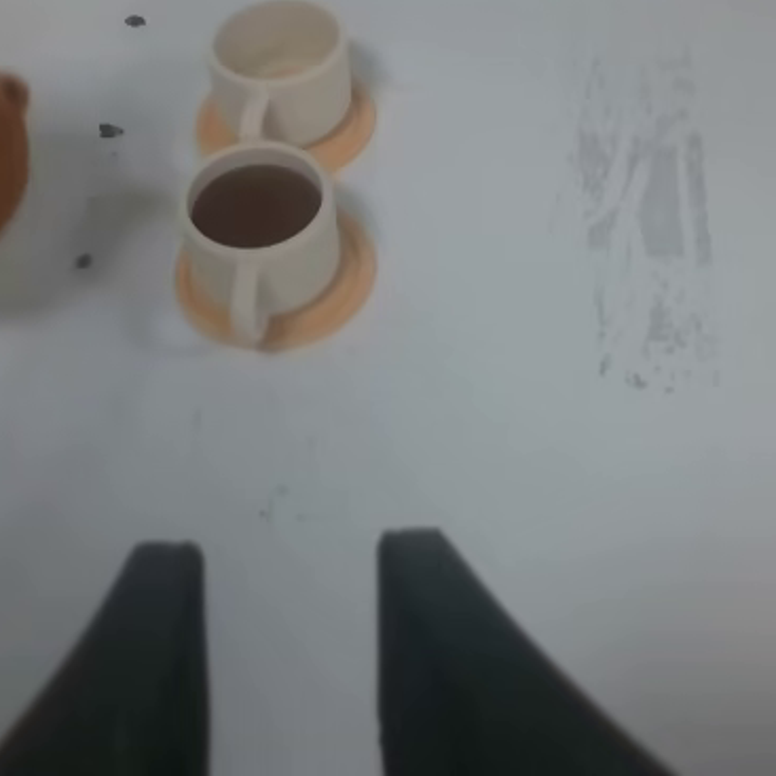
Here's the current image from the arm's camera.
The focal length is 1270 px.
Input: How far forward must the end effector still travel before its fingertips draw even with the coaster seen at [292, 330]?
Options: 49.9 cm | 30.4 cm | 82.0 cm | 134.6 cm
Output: 30.4 cm
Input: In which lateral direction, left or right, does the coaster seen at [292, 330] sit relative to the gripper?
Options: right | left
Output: right
